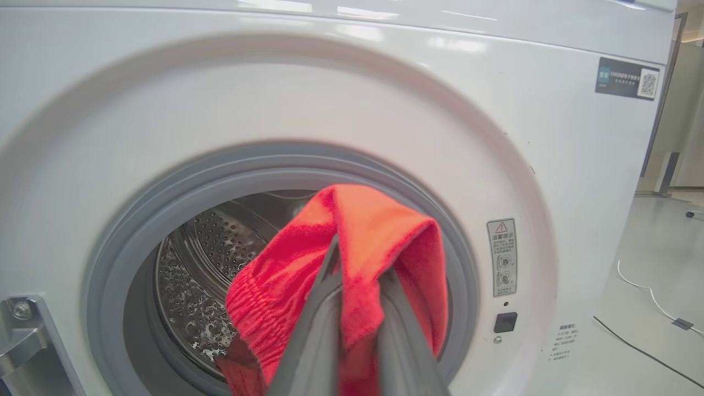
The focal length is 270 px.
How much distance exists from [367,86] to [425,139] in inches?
2.11

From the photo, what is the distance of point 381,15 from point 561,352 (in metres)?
0.34

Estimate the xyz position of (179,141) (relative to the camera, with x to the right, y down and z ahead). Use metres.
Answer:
(-0.104, -0.035, 0.160)

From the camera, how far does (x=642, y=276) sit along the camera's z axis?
3.865 feet

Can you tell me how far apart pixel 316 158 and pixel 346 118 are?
0.03 m

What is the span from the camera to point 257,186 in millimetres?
178

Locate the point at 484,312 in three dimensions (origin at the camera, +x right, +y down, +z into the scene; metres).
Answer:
(0.123, 0.105, 0.248)

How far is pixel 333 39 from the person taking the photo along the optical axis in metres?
0.15

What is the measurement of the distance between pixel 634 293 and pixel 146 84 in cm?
165.6

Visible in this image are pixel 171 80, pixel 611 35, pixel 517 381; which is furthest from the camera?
pixel 517 381

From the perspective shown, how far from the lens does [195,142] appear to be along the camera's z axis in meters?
0.16

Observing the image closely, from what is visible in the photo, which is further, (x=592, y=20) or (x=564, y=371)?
(x=564, y=371)

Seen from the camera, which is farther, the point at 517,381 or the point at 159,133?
the point at 517,381

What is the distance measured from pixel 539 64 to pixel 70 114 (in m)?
0.29

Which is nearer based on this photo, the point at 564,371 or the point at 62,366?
the point at 62,366

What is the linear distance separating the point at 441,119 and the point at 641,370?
107.8 cm

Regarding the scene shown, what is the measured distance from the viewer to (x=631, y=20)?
0.17 meters

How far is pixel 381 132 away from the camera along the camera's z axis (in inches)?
7.03

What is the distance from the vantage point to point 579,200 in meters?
0.21

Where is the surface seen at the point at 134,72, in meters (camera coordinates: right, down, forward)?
(-0.120, -0.071, 0.142)

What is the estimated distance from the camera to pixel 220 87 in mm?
154

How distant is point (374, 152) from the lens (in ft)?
0.60

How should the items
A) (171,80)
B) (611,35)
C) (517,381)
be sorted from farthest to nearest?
1. (517,381)
2. (611,35)
3. (171,80)
